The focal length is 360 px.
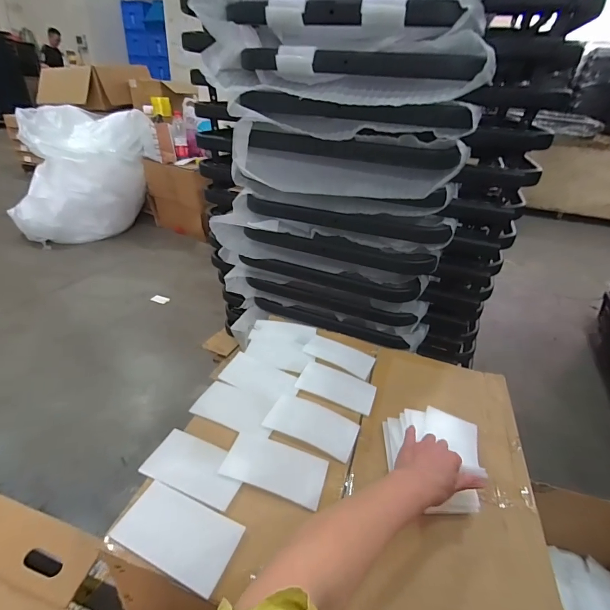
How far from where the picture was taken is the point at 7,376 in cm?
166.3

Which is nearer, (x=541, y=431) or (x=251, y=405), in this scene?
(x=251, y=405)

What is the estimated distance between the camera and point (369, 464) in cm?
55.4

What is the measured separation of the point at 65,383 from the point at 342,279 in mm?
1169

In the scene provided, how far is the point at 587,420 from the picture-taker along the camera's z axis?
4.733 feet

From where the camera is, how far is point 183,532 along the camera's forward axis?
0.437m

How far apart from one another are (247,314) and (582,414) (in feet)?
4.559

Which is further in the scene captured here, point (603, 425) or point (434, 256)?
point (603, 425)

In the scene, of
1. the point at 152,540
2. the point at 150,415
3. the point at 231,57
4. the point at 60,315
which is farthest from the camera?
the point at 60,315

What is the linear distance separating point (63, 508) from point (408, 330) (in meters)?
1.089

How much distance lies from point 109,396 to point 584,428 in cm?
188.0

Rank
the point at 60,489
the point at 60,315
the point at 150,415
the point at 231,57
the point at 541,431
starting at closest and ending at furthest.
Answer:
the point at 231,57
the point at 60,489
the point at 150,415
the point at 541,431
the point at 60,315

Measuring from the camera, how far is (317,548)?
295 millimetres

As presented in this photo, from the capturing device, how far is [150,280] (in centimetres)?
218.4

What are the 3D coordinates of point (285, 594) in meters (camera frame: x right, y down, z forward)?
(-0.014, 0.200, 0.249)

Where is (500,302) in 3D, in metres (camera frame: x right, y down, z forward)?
(0.977, -0.013, 1.818)

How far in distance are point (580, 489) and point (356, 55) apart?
1.679 m

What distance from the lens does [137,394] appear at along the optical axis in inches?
56.01

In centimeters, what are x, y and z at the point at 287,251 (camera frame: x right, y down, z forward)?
(-5.0, -15.5, 102.9)

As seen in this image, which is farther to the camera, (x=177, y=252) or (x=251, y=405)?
(x=177, y=252)

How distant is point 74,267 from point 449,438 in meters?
2.348

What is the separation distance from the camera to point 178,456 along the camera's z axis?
51.8 centimetres

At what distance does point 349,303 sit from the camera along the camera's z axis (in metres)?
1.065
